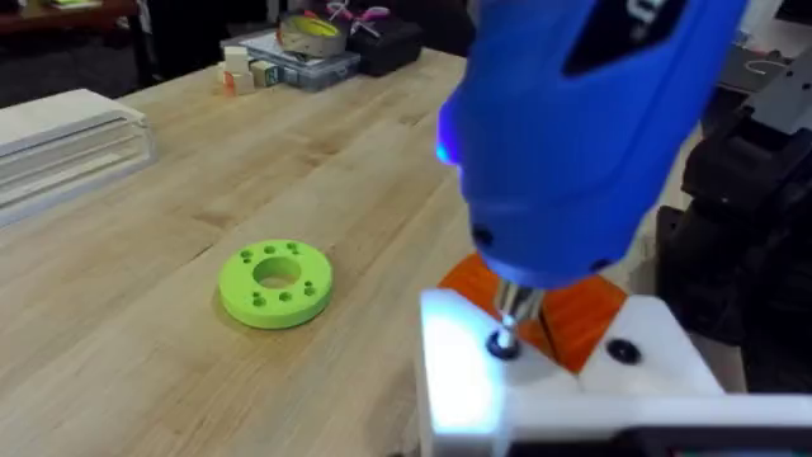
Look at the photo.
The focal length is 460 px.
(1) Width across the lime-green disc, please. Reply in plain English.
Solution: About 8.4 cm across.
